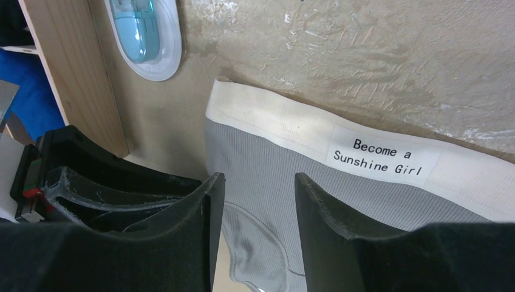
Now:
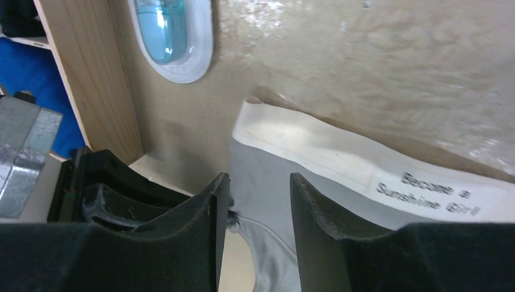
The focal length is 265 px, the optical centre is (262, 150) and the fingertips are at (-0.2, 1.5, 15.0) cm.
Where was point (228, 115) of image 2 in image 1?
[200, 107]
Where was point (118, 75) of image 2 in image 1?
[101, 78]
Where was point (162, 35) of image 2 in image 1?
[136, 37]
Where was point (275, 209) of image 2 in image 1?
[248, 188]
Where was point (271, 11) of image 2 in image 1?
[227, 10]
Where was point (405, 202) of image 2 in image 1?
[358, 166]
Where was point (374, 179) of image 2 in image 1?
[331, 147]
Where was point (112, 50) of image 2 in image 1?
[95, 56]
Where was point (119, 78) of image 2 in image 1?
[102, 80]
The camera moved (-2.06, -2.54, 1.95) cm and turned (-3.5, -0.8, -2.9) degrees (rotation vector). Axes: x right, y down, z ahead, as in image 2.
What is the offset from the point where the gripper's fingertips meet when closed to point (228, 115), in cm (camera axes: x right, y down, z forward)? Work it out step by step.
Same point in image 1: (200, 107)
Lens distortion: small
Corrected for the turn = (200, 107) rotated by (3.5, 0.8, 2.9) degrees = (206, 87)
Parallax in y = 87 − 115 = -28 px
Pixels from centre = 87 − 150 = -63 px
Depth = (focal length × move down − pixels from centre × move ahead) / parallax = (265 × (-2.54) − (-63) × 1.95) / (-28) = (-673.1 − (-122.85)) / (-28) = -550.25 / (-28) = 19.7 cm
Right of the camera = (x − centre x) × depth / focal length = (228 − 262) × 19.7 / 265 = -2.5 cm
Down from the camera = (y − centre y) × depth / focal length = (115 − 150) × 19.7 / 265 = -2.6 cm
Offset = (right, down, depth) − fingertips = (-2.5, -2.6, 19.7) − (-0.2, 1.5, 15.0) = (-2.3, -4.1, 4.7) cm
Between the fingers? no
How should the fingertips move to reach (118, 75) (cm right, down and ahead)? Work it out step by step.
Same point in image 1: (101, 78)
Lens distortion: small
Corrected for the turn = (101, 78) rotated by (3.5, 0.8, 2.9) degrees = (107, 53)
Parallax in y = 53 − 75 = -22 px
Pixels from centre = 53 − 150 = -97 px
Depth = (focal length × move down − pixels from centre × move ahead) / parallax = (265 × (-2.54) − (-97) × 1.95) / (-22) = (-673.1 − (-189.15)) / (-22) = -483.95 / (-22) = 22.0 cm
Right of the camera ≈ -12.1 cm
Down from the camera ≈ -6.3 cm
Offset = (right, down, depth) − fingertips = (-12.1, -6.3, 22.0) − (-0.2, 1.5, 15.0) = (-11.9, -7.8, 7.0) cm
Between the fingers? no
